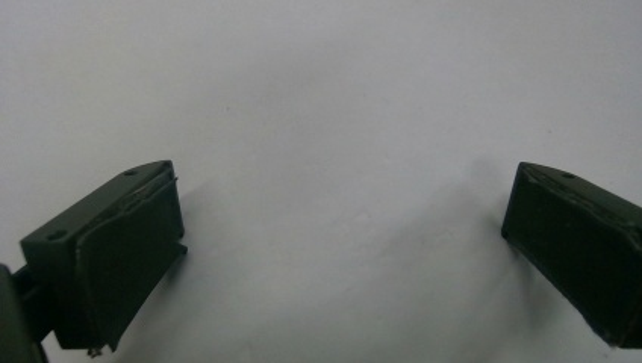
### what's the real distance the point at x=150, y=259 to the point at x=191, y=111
The point at x=150, y=259 and the point at x=191, y=111 are 56mm apart.

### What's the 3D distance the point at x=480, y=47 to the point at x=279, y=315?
The point at x=480, y=47 and the point at x=279, y=315 are 119mm apart.

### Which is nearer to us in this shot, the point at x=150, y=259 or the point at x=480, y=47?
Out of the point at x=150, y=259 and the point at x=480, y=47, closest to the camera is the point at x=150, y=259.

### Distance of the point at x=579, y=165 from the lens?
The distance between the lens and the point at x=579, y=165 is 106mm.

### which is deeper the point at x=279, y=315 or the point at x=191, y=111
From the camera's viewpoint, the farther of the point at x=279, y=315 and the point at x=191, y=111 is the point at x=191, y=111.

